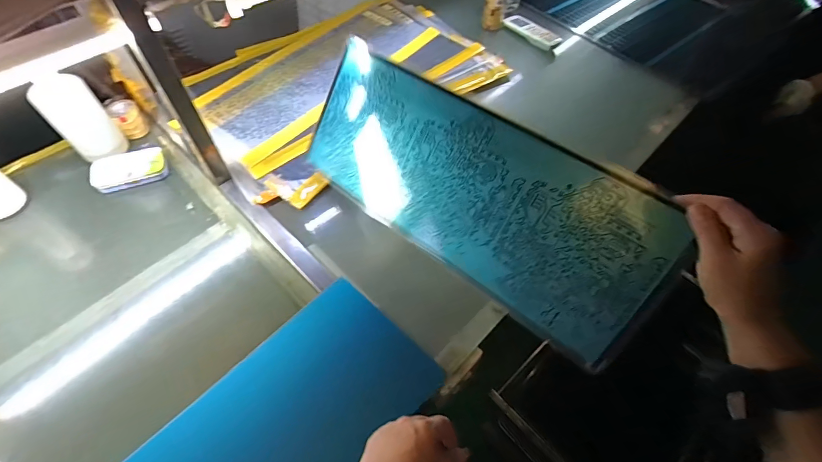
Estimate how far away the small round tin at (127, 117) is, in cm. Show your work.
Endpoints: (114, 99), (143, 137)
Actual size ≈ 8.8 cm
Apparent size = sqrt((143 - 114)^2 + (137 - 99)^2) = 48 px
Focal length ≈ 390 px
Distance from the camera = focal length * actual size / apparent size = 390 * 8.8 / 48 = 71.5 cm
